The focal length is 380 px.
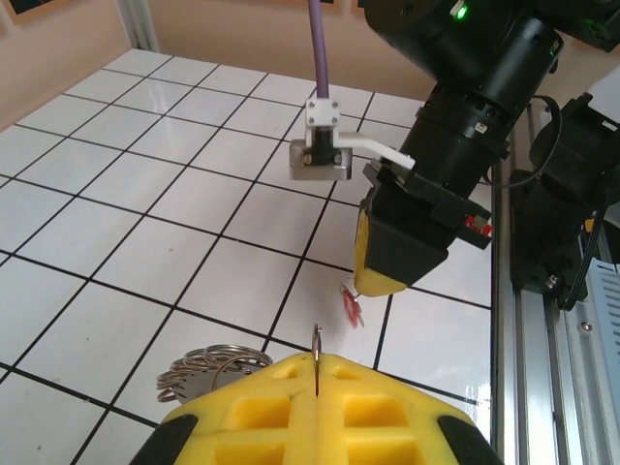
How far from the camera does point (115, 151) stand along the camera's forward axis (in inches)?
21.24

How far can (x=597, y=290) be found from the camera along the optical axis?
40.0cm

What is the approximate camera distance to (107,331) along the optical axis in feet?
1.165

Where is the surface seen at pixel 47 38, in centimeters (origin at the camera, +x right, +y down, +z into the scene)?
(-43.1, -32.5, 62.9)

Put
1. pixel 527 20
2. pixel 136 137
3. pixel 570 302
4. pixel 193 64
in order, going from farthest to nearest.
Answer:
pixel 193 64
pixel 136 137
pixel 570 302
pixel 527 20

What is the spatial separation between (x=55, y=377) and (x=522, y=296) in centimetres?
44.8

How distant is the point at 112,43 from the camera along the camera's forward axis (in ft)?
2.463

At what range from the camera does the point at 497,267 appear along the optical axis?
1.374ft

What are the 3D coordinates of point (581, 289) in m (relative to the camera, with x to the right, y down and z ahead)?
(0.279, 0.056, 0.387)

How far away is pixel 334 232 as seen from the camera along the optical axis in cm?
44.7

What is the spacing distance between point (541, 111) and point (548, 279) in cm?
36.8

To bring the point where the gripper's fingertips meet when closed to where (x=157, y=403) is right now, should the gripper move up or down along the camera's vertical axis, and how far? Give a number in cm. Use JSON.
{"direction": "down", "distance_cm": 10.5}

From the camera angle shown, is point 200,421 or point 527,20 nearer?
point 200,421

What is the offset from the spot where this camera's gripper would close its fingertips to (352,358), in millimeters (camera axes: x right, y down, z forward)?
(38, 77, 250)

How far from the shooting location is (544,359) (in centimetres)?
34.8

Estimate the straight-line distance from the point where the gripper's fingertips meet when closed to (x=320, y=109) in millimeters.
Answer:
167

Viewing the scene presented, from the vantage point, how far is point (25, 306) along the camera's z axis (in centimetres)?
37.1

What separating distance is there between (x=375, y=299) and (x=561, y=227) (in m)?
0.217

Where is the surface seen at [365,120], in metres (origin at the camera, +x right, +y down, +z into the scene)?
(0.091, -0.181, 0.608)

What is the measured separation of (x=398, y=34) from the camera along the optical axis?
0.186m

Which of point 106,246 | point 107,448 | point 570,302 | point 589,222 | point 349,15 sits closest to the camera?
point 107,448

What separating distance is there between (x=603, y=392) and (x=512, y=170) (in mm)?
303

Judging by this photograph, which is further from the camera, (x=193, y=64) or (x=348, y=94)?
(x=193, y=64)

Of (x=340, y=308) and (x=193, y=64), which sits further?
(x=193, y=64)

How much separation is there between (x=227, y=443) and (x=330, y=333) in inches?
12.16

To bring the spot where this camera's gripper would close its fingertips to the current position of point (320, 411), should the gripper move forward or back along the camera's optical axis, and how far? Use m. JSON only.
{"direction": "back", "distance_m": 0.028}

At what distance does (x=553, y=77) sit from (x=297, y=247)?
53.4 centimetres
